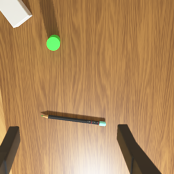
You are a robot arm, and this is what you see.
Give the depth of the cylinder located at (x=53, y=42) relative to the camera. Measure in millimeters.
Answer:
335 mm
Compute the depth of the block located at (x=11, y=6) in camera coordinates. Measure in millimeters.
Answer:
316 mm
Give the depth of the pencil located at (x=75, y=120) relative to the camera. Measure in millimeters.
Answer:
409 mm
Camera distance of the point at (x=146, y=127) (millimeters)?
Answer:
433 mm
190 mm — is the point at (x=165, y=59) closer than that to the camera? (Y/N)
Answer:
N
